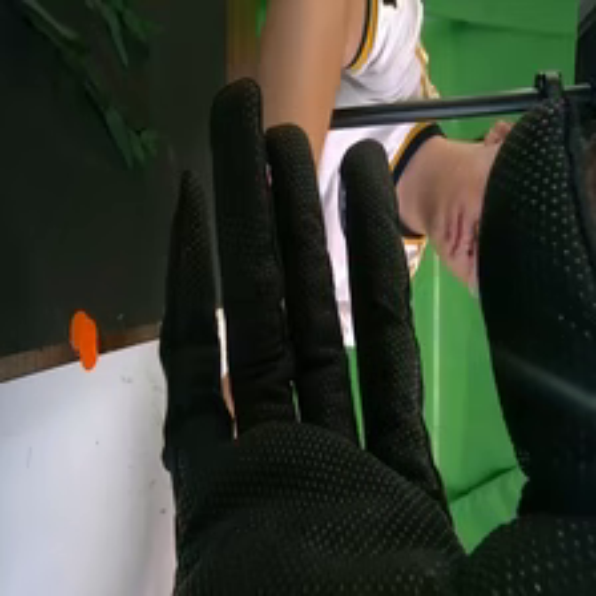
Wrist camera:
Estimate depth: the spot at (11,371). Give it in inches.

5.8in

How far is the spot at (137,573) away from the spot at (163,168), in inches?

7.4in

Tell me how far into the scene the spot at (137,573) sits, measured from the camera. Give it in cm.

23.4cm

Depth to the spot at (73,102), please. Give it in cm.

17.5cm

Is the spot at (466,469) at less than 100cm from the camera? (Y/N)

N

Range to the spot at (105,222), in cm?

19.9cm

